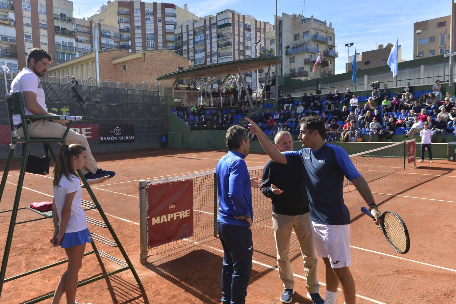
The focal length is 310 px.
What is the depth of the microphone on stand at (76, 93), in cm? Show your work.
Endpoints: (68, 81), (82, 103)
True size ≈ 30.9 cm
Size in pixels = √((82 − 68)² + (103 − 81)²) = 26 px
Depth = focal length × true size ÷ size in pixels = 310 × 30.9 ÷ 26 = 368.4 cm
